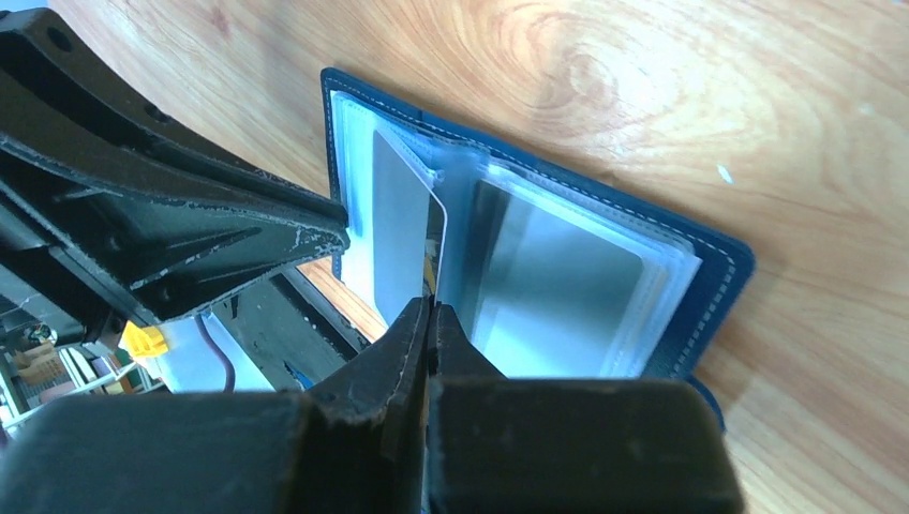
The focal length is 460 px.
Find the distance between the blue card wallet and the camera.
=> 14.0 cm.
